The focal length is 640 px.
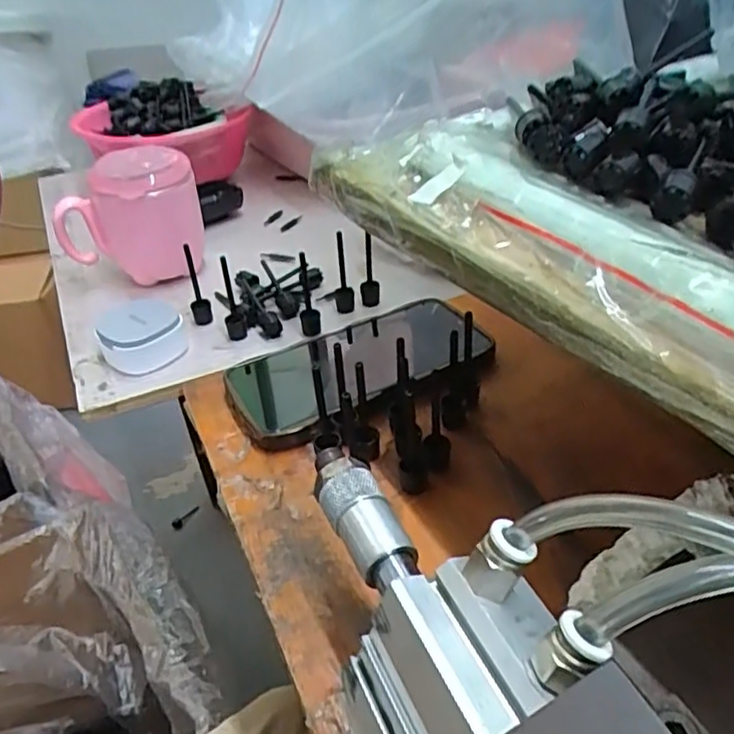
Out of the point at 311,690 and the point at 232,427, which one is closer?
the point at 311,690

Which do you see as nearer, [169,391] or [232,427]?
[232,427]

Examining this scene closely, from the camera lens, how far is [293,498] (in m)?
0.339

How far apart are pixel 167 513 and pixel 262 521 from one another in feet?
3.284

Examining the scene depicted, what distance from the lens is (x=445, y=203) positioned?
0.271 meters

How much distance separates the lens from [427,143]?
299mm

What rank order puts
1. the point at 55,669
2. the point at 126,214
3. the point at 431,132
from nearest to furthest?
the point at 431,132 → the point at 126,214 → the point at 55,669

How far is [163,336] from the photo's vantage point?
43.4cm

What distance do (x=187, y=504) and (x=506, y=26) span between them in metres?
0.991

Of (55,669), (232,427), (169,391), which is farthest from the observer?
(55,669)

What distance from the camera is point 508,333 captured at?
1.461 feet

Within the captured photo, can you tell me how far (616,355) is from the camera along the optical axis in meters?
0.191

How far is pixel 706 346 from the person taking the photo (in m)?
0.175

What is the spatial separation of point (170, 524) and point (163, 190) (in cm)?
88.4

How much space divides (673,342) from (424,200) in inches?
5.16

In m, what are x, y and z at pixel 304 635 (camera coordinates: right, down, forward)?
(-0.027, 0.117, 0.279)

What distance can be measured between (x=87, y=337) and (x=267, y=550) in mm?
243

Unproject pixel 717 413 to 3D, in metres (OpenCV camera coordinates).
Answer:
(0.090, 0.012, 0.165)

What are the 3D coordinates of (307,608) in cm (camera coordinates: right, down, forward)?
(-2.7, 10.8, 28.8)

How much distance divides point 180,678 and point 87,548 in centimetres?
20.7

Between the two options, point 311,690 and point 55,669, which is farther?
point 55,669

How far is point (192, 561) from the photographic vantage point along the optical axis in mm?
1188

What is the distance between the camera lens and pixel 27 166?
57.01 inches
